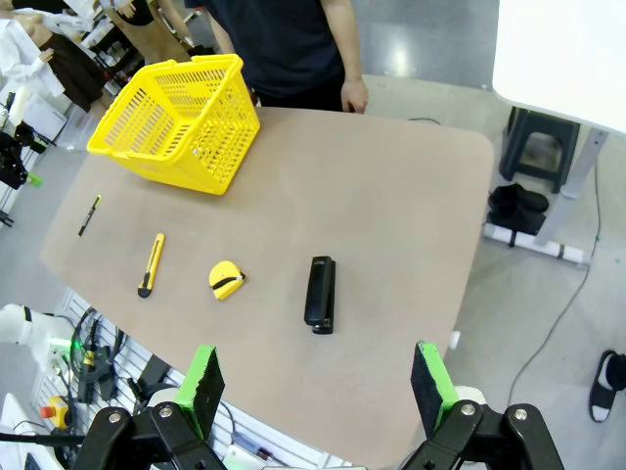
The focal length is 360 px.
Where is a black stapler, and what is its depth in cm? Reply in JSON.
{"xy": [320, 292], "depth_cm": 52.6}
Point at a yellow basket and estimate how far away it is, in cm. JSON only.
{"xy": [177, 121], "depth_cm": 85.9}
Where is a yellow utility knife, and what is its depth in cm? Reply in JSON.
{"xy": [152, 265], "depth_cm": 70.2}
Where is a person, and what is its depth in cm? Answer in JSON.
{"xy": [294, 40], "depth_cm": 80.5}
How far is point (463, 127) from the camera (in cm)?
165.6
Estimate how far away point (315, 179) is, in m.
0.659
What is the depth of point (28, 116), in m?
2.732
